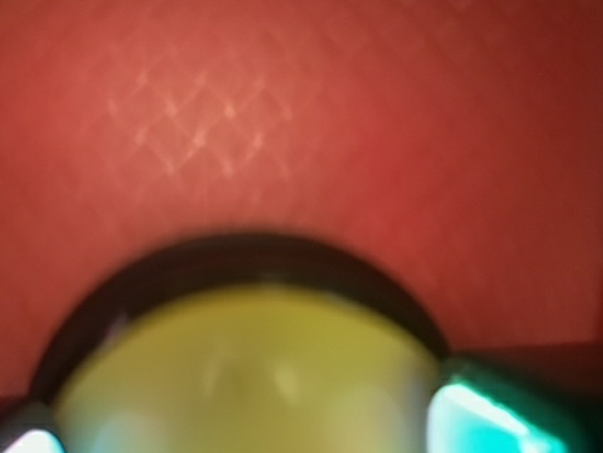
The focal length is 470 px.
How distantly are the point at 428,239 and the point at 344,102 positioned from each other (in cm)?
3.2

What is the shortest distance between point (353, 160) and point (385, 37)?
2.5 centimetres

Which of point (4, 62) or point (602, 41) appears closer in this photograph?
point (4, 62)

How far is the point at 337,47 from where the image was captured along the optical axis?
0.10m

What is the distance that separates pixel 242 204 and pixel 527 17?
0.229 ft

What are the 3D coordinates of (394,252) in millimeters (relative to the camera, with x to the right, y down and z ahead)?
(19, 5, 97)

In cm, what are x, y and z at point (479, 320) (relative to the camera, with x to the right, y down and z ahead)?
(3.7, 2.0, 10.0)

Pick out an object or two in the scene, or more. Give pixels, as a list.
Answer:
- yellow button (258,436)

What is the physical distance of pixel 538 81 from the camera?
0.10 m

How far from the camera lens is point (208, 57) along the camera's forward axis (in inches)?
3.55

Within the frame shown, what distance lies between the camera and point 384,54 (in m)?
0.10

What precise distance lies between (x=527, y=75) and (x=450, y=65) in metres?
0.02

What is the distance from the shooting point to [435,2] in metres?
0.10

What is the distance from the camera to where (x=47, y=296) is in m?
0.08

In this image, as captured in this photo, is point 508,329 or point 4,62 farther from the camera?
point 508,329

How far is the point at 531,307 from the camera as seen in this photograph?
0.10 metres

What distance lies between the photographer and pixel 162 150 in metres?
0.09
